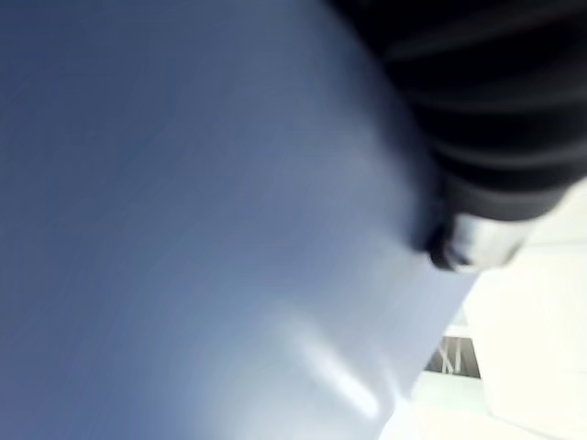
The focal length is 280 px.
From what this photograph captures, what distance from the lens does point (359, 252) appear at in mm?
91

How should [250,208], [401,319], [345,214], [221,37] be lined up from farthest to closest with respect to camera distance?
[401,319] > [345,214] > [250,208] > [221,37]

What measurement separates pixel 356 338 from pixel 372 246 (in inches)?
1.40

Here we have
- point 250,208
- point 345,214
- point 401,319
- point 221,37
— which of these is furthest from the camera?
point 401,319

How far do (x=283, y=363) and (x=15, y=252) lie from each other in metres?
0.071

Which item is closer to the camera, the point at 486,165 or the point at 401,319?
the point at 486,165

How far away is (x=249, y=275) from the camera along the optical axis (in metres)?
0.069

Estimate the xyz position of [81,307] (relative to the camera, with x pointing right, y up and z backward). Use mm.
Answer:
(-40, -15, -50)

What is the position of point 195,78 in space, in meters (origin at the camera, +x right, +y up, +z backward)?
(-0.017, 0.024, -0.045)

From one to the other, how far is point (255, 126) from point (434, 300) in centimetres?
9.6

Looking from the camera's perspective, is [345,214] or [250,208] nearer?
[250,208]

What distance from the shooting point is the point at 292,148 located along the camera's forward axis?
0.068m

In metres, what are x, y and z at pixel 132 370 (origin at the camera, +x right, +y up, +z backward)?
(-0.037, -0.031, -0.060)

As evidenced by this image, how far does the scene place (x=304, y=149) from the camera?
0.070 m

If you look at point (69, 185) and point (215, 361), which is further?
point (215, 361)

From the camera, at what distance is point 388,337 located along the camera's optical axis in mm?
106

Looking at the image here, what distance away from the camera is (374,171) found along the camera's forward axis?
0.079 metres

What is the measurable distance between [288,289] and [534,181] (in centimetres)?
6.4

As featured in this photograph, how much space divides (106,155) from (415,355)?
125 mm

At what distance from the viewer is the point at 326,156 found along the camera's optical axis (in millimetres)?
73

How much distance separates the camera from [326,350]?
3.75 inches

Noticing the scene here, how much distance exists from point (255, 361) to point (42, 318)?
53mm

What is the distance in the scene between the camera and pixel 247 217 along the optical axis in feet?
0.206
